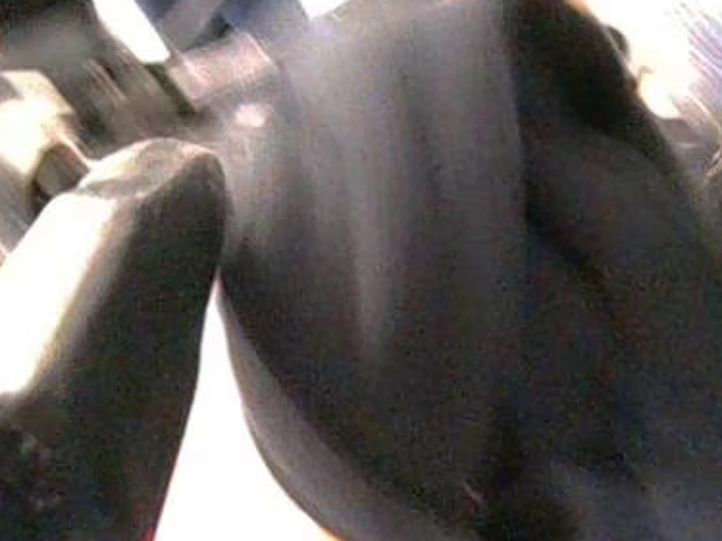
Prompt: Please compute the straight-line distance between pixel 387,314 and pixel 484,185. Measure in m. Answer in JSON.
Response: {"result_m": 0.020}

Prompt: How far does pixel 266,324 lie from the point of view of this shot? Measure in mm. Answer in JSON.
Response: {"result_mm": 96}

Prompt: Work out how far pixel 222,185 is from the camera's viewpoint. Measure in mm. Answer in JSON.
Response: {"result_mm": 92}

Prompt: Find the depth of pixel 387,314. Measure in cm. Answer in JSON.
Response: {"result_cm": 9.6}

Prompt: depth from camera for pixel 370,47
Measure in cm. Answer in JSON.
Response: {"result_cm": 9.8}

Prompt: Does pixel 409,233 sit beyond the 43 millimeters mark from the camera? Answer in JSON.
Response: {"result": true}

